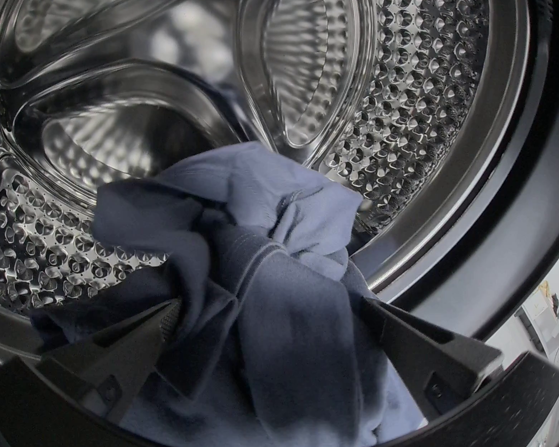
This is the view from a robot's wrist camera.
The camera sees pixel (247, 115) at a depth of 0.209m.
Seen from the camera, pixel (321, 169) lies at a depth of 0.316m.
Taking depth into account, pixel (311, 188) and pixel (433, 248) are 0.221m apart.
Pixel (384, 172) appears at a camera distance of 0.248m.
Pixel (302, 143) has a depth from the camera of 0.291m.
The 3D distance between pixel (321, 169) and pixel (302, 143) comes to 0.057m.
